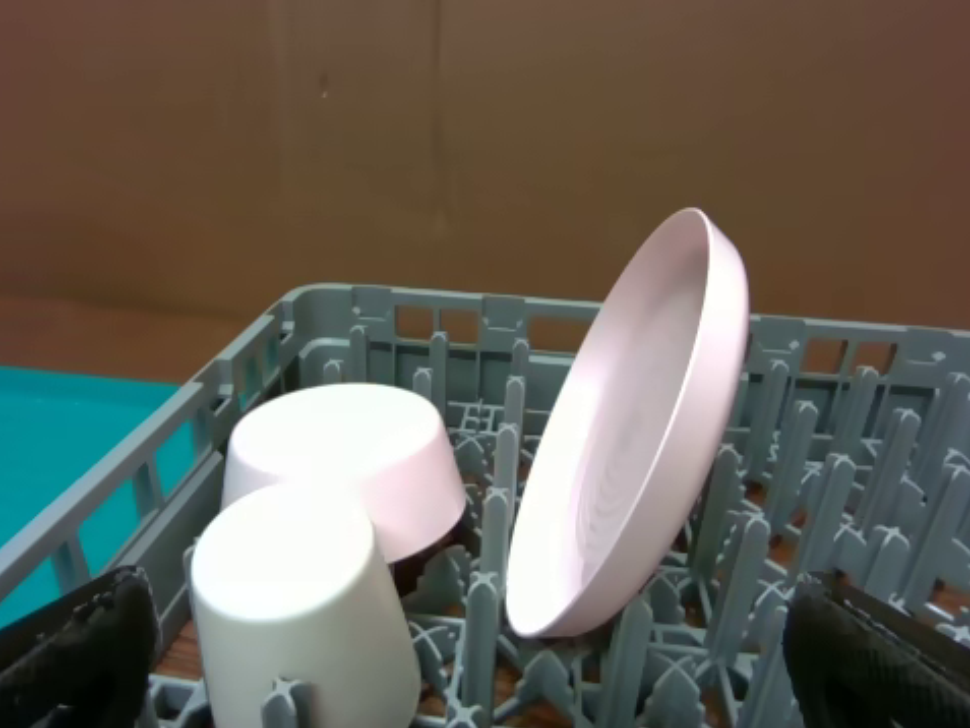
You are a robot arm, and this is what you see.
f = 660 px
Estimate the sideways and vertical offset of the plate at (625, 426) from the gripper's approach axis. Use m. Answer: Right by 0.075 m / down by 0.091 m.
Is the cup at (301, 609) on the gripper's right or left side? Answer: Left.
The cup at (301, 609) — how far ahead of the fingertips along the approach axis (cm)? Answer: 7.2 cm.
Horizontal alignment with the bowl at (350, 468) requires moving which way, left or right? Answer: Left.
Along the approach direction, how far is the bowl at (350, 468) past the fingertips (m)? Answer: 0.163 m.
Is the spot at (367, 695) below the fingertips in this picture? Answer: Yes.
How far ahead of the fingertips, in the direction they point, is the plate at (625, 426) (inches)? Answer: 8.2 in.
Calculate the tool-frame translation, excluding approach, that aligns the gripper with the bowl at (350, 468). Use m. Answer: Left by 0.051 m / down by 0.085 m.
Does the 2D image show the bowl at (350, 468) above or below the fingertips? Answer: Above.
